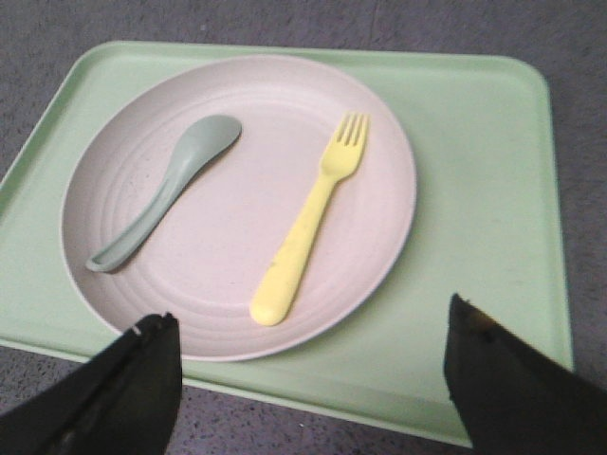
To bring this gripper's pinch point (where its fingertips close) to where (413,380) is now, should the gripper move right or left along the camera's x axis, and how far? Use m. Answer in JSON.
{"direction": "right", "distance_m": 0.057}

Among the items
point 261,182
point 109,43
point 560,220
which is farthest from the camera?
point 109,43

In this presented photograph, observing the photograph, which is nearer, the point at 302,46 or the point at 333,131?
the point at 333,131

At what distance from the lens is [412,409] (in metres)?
0.242

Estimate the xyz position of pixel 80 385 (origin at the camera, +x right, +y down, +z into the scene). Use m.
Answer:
(-0.038, 0.029, 0.081)

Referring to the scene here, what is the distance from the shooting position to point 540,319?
25.7cm

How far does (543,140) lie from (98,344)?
1.022 feet

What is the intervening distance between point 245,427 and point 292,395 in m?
0.030

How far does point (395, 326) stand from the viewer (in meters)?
0.266

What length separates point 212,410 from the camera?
10.16 inches

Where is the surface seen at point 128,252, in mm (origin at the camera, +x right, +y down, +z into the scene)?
(-112, 24, 306)

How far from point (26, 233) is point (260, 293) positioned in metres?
0.185

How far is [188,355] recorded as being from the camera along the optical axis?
0.240 meters

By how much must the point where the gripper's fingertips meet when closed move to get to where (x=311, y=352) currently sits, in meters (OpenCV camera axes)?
(0.003, 0.045, 0.149)

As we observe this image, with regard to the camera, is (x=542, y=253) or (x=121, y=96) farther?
(x=121, y=96)

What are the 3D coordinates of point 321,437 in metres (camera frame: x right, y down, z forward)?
(0.011, 0.115, 0.244)

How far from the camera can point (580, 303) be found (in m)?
0.260

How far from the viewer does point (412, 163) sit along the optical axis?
11.15 inches

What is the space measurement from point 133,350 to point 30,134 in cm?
36.3

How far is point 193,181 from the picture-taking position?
1.090 ft

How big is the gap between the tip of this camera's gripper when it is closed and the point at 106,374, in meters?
0.050

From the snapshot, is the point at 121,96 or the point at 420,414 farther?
the point at 121,96

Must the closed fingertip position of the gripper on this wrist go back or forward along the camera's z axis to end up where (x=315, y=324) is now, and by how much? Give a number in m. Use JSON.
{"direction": "forward", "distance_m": 0.132}

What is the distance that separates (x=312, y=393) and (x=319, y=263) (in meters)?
0.077

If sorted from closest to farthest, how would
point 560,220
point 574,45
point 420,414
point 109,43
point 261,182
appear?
point 420,414
point 560,220
point 261,182
point 574,45
point 109,43

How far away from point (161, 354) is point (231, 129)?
0.259m

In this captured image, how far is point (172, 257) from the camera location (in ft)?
1.008
